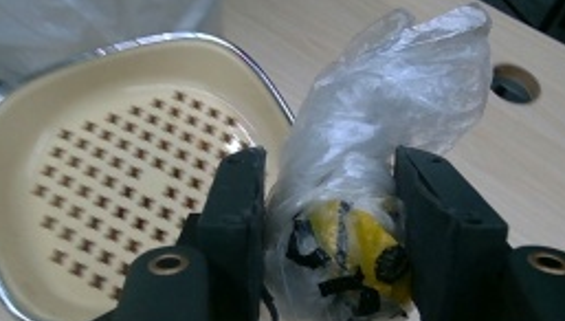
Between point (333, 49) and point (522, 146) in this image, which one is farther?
point (333, 49)

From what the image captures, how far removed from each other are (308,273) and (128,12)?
9.18 inches

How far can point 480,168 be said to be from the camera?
375 mm

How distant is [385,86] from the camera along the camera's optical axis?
119 millimetres

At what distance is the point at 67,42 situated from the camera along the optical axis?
269 mm

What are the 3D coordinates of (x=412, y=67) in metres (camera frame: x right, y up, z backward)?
(0.034, 0.024, -0.123)

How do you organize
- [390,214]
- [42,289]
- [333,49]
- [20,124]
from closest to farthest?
[390,214] → [42,289] → [20,124] → [333,49]

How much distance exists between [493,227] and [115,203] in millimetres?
195

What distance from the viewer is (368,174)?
0.344 ft

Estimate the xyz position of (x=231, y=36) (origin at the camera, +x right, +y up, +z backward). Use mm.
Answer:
(-46, 114, -437)

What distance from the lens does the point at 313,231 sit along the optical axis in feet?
0.32

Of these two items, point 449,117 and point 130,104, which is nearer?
point 449,117

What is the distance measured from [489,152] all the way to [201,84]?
245mm

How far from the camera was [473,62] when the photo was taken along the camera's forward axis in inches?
4.97

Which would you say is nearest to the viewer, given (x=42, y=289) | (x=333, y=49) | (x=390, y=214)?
(x=390, y=214)

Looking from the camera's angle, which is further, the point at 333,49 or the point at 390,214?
the point at 333,49

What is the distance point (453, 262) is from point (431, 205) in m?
0.01

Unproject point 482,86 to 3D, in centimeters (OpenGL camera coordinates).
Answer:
(5.4, 2.0, -12.7)

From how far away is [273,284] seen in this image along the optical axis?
0.323 ft

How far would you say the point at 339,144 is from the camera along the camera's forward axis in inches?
4.38

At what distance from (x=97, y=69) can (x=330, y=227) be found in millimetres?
198

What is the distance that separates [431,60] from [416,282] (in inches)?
2.45

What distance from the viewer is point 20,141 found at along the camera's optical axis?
237 millimetres
